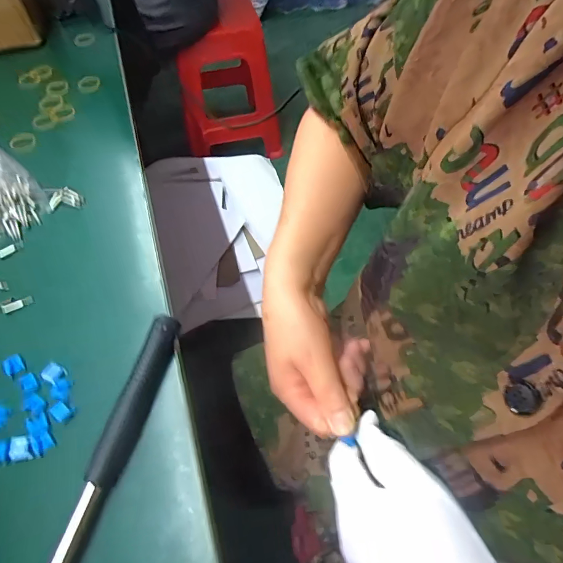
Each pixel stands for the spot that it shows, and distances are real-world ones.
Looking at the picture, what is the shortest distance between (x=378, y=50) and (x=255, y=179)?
954 mm

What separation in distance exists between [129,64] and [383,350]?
123.8 cm

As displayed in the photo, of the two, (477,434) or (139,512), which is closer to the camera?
(477,434)

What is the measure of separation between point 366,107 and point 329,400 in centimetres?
23.6

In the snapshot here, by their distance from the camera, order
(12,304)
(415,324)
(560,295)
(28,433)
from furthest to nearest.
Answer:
(12,304)
(28,433)
(415,324)
(560,295)

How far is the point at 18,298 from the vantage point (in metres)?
0.35

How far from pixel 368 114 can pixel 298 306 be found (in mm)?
171

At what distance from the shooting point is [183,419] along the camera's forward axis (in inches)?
11.42

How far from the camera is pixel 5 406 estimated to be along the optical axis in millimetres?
297

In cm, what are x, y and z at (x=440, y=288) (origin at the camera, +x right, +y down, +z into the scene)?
(9.0, 0.4, 20.6)

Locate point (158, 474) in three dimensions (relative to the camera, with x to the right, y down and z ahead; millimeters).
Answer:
(-90, 142, 269)

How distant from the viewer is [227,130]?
143.9cm

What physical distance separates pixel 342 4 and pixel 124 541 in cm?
282.2

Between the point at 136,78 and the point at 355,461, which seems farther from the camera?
the point at 136,78

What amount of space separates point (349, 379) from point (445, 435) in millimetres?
102

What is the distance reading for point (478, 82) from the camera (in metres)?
0.19

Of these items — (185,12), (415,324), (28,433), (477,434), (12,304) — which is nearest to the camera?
(477,434)

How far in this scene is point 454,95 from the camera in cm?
20.4

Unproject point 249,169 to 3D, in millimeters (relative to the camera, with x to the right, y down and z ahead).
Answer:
(-102, -363, 1183)

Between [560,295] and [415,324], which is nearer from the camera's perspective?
[560,295]

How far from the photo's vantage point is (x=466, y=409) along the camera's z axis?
203 mm

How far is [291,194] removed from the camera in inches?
13.87

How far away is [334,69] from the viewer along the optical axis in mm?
324
